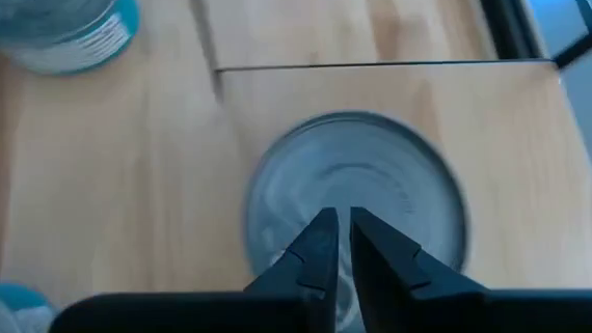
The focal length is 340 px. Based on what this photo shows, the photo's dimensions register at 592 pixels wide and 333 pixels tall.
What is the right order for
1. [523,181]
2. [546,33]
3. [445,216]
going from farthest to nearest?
[546,33] > [523,181] > [445,216]

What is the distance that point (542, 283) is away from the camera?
0.155 m

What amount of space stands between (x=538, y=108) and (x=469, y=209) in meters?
0.078

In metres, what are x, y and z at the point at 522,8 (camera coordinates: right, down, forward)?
(0.169, -0.118, 0.238)

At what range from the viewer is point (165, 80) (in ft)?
0.710

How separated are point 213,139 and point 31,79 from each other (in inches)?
4.49

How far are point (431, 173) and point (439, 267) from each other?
75mm

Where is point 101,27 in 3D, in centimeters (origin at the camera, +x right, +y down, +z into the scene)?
(-10.8, -7.7, 19.1)

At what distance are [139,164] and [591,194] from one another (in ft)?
0.827

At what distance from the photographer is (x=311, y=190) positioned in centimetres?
12.8

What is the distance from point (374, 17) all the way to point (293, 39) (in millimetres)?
65

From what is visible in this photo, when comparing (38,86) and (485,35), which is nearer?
(38,86)

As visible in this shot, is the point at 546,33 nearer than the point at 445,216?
No

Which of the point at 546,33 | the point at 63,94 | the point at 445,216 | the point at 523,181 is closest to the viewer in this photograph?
the point at 445,216

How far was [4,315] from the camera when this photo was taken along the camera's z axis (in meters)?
0.146

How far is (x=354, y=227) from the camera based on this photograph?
0.092 metres

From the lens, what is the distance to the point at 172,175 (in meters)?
0.200

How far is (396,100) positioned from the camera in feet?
0.579

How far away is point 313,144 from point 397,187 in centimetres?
3.7

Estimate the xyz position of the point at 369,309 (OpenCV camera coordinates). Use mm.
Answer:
(18, 35, 81)

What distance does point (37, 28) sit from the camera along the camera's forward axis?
18.6 centimetres

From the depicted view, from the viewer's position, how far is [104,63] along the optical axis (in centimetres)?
21.3

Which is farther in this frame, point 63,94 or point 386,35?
point 386,35
